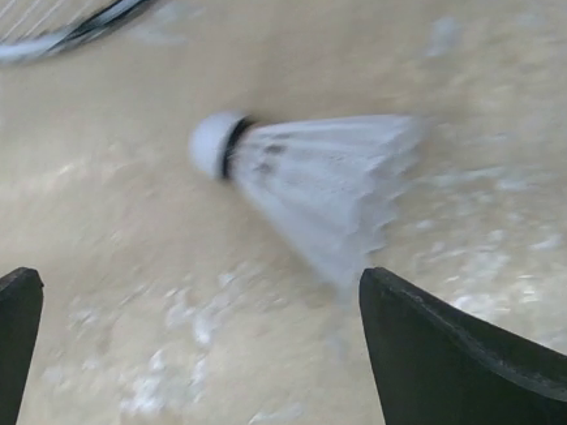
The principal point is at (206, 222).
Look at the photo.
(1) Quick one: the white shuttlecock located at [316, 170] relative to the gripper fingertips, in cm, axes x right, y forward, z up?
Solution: (4.5, 7.2, 3.5)
